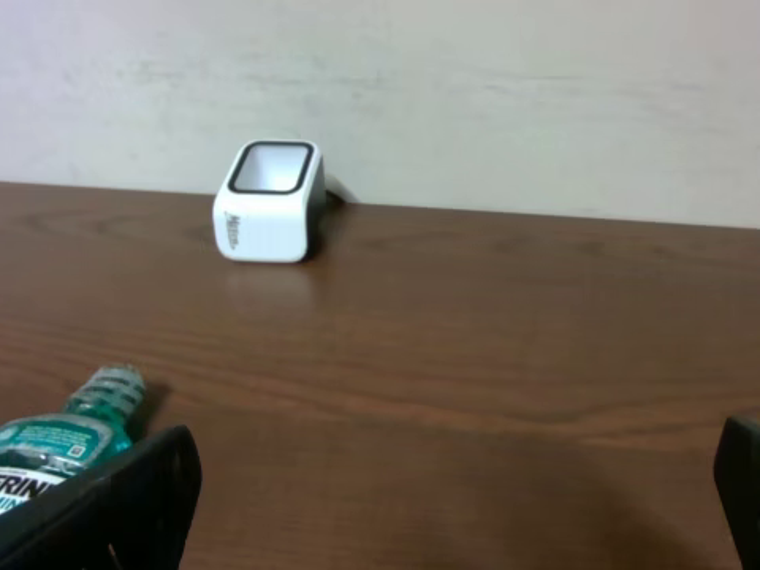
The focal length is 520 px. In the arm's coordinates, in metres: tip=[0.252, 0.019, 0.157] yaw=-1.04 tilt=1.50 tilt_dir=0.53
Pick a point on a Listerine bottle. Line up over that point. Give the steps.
Listerine bottle: pixel (43, 448)
Spot straight below the gripper: below the picture
Error right in the picture ≈ -0.193 m
Error up in the picture ≈ 0.106 m
Picture right, in the arm's axes = (cos(yaw), sin(yaw)) = (cos(-1.04), sin(-1.04)) = (0.506, -0.862)
Picture up, in the arm's axes = (-sin(yaw), cos(yaw)) = (0.862, 0.506)
Move = error right * picture right + error up * picture up = -0.193 * (0.506, -0.862) + 0.106 * (0.862, 0.506) = (-0.006, 0.220) m
New position = tip + move = (0.252, 0.019) + (-0.006, 0.220) = (0.246, 0.239) m
Length of the move = sqrt((-0.006)^2 + 0.220^2) = 0.220 m
Lined up to begin with (within 0.02 m)? 0.220 >= 0.02, so no
